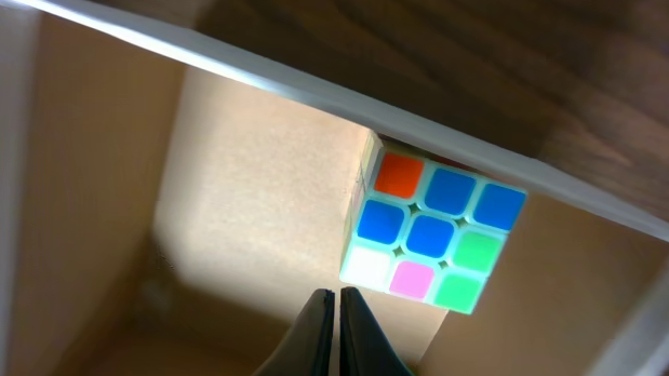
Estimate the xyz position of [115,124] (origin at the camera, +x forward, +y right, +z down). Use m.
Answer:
(0.135, -0.085, -0.024)

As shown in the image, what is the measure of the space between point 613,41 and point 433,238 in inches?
5.16

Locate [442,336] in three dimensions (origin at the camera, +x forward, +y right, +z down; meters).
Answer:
(0.204, 0.063, 0.087)

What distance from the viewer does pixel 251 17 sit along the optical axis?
167 millimetres

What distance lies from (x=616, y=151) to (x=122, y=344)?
11.31 inches

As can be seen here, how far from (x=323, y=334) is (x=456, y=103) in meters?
0.14

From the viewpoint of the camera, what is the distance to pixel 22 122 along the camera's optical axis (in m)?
0.10

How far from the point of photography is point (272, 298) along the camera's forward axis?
0.21 meters

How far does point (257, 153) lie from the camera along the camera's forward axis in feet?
0.61

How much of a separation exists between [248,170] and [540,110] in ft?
0.50

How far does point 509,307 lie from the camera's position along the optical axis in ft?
0.54

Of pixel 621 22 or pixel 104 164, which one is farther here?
pixel 621 22

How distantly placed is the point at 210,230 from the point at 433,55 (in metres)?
0.15

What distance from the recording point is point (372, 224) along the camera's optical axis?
12.8cm

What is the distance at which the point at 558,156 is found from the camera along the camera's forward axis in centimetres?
17.8

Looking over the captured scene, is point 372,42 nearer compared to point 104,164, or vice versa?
point 104,164

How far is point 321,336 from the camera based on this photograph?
0.07 meters

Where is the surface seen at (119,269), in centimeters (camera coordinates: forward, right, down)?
(18.0, -11.1, 4.2)

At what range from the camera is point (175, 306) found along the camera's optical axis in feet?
0.72

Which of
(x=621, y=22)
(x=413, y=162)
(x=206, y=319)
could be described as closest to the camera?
(x=413, y=162)

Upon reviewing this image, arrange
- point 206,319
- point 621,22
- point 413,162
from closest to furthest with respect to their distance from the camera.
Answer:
point 413,162 < point 621,22 < point 206,319

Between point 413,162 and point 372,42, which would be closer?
point 413,162

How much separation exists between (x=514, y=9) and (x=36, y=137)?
193 mm
